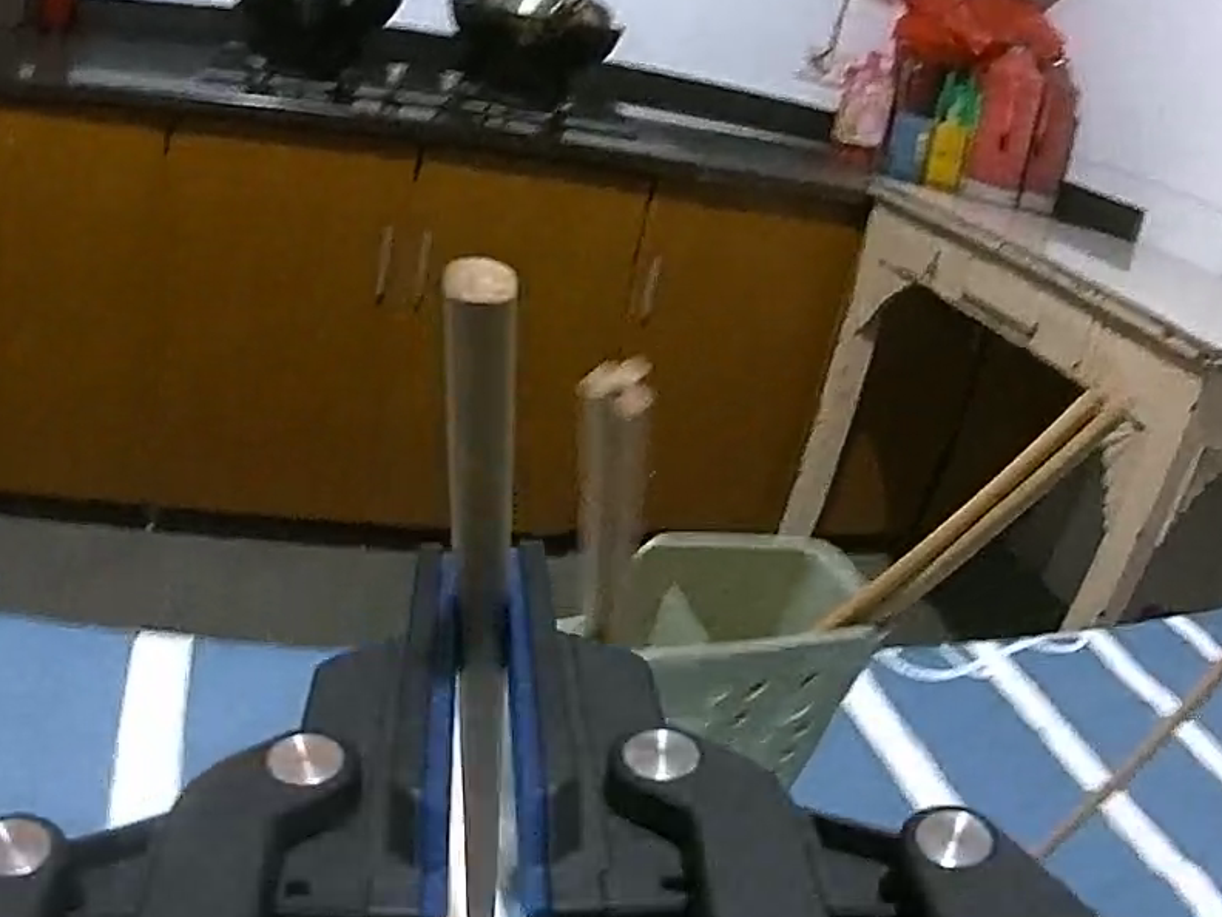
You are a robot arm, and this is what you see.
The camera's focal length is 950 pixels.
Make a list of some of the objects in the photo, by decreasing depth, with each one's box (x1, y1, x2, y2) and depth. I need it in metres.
yellow detergent bottle: [923, 76, 978, 191]; 1.939 m
gas stove: [196, 45, 636, 139]; 1.512 m
light green plastic basket: [609, 534, 878, 784]; 0.377 m

